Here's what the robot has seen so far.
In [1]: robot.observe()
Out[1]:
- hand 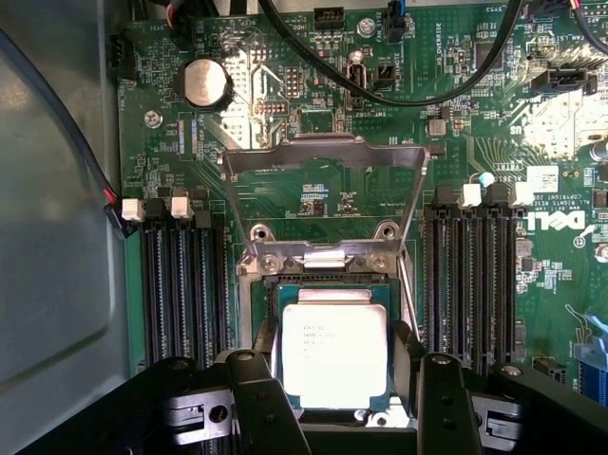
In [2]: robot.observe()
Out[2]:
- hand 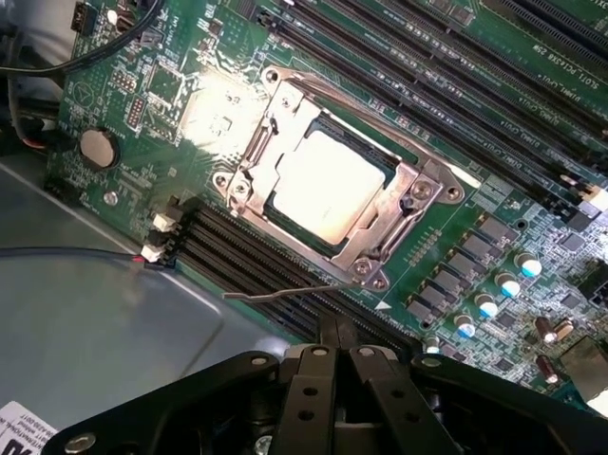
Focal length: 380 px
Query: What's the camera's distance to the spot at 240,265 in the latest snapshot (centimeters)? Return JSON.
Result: {"result_cm": 20.4}
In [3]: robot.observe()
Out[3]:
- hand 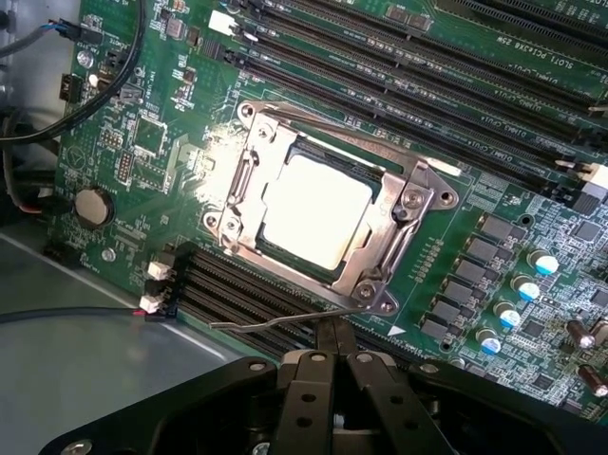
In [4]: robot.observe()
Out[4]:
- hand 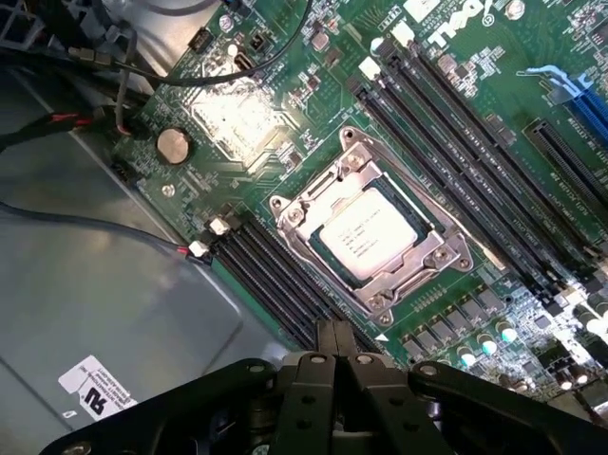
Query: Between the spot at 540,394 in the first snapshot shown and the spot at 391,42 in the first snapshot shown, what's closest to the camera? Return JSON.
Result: {"result": "spot at 540,394 in the first snapshot shown"}
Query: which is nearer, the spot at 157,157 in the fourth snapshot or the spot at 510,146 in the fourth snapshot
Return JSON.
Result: {"result": "spot at 510,146 in the fourth snapshot"}
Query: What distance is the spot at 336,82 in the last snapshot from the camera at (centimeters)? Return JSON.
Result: {"result_cm": 19.4}
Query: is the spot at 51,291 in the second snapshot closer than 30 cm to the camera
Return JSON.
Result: {"result": true}
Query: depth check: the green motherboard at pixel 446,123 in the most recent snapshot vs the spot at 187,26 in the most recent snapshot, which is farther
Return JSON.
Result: {"result": "spot at 187,26 in the most recent snapshot"}
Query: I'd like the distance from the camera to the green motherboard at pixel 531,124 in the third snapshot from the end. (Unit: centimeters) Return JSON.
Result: {"result_cm": 14.4}
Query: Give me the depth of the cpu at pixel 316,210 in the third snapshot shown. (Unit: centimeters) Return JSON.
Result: {"result_cm": 16.3}
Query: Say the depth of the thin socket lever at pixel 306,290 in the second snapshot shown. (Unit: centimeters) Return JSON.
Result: {"result_cm": 17.7}
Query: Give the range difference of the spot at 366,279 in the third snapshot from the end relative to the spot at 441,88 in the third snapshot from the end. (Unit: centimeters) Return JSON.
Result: {"result_cm": 3.6}
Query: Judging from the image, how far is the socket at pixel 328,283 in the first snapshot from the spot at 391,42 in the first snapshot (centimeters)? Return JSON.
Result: {"result_cm": 10.7}
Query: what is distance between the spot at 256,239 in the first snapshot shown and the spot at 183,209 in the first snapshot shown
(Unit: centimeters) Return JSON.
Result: {"result_cm": 3.4}
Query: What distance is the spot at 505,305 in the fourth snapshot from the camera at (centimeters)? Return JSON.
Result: {"result_cm": 20.5}
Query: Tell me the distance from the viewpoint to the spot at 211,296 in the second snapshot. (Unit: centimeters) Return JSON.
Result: {"result_cm": 21.3}
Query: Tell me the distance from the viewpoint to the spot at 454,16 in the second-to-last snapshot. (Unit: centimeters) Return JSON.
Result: {"result_cm": 13.8}
